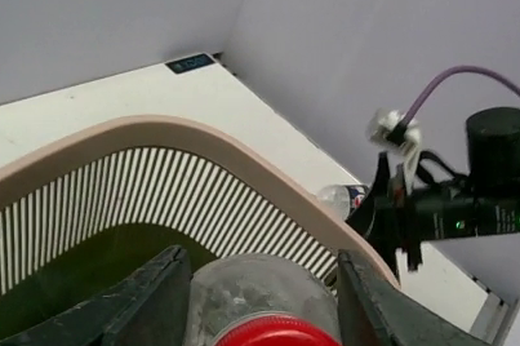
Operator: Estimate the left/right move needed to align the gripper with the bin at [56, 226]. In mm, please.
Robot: left 148 millimetres
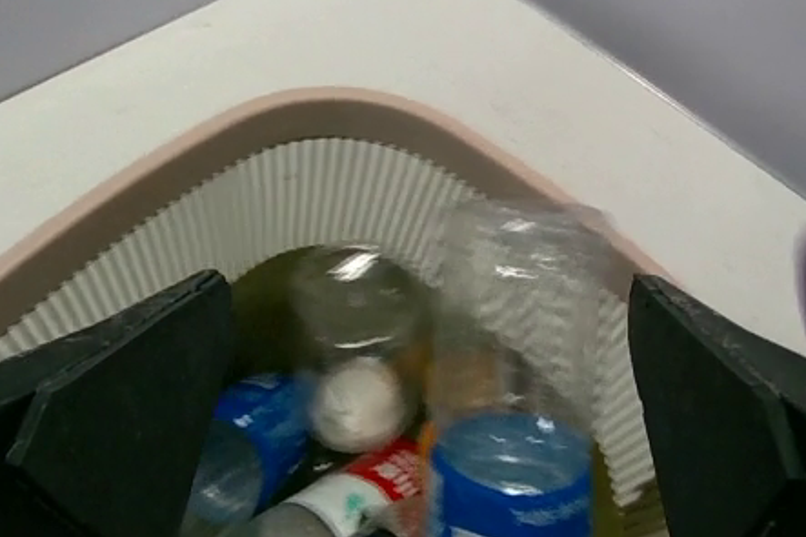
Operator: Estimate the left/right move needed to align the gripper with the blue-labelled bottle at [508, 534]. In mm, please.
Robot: right 25 millimetres
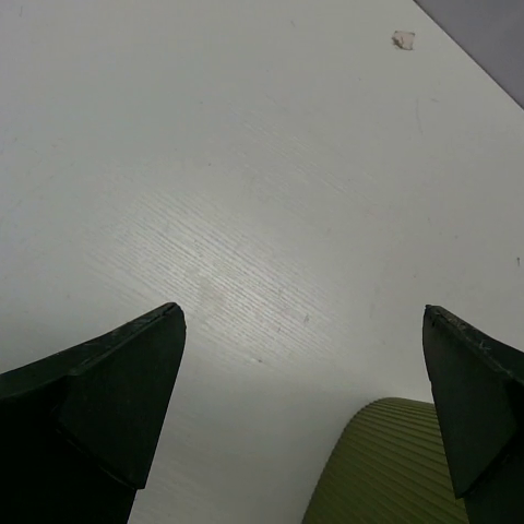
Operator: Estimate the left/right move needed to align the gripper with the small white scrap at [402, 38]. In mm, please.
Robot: right 91 millimetres
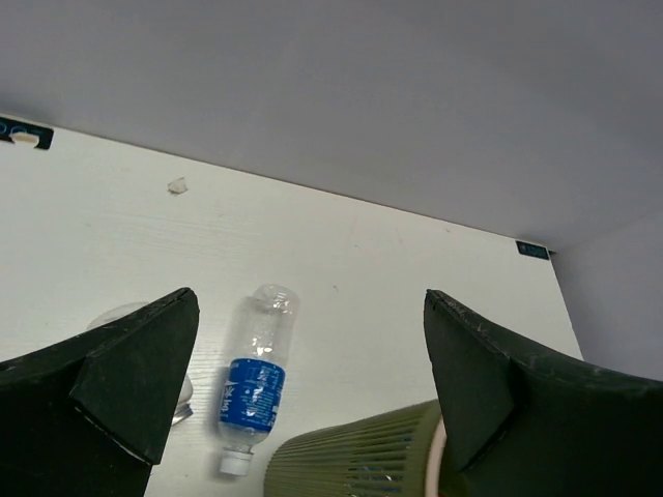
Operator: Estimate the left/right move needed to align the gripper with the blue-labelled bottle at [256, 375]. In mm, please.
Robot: left 68 millimetres
